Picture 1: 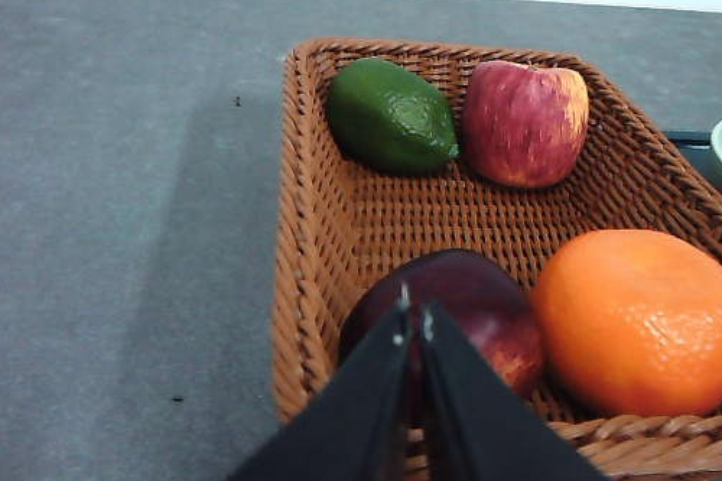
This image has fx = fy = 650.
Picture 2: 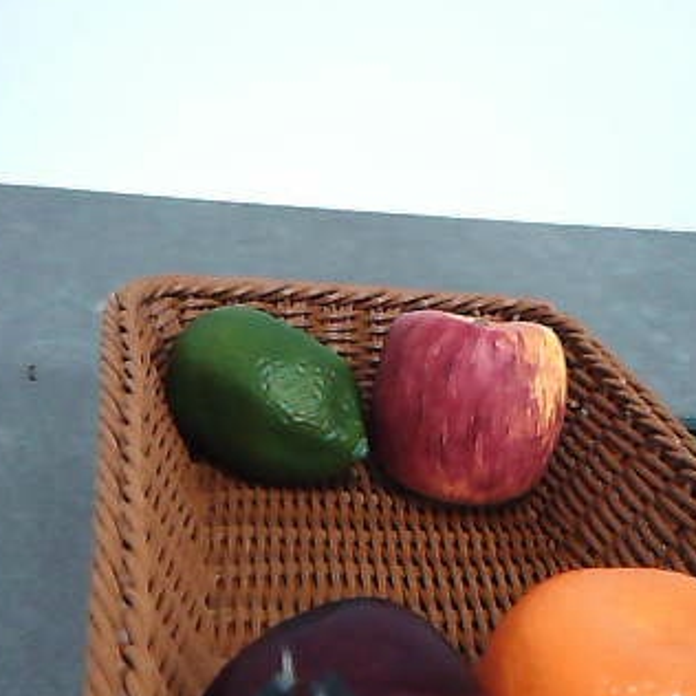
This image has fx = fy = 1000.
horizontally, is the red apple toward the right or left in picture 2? Right
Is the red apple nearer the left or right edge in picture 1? Right
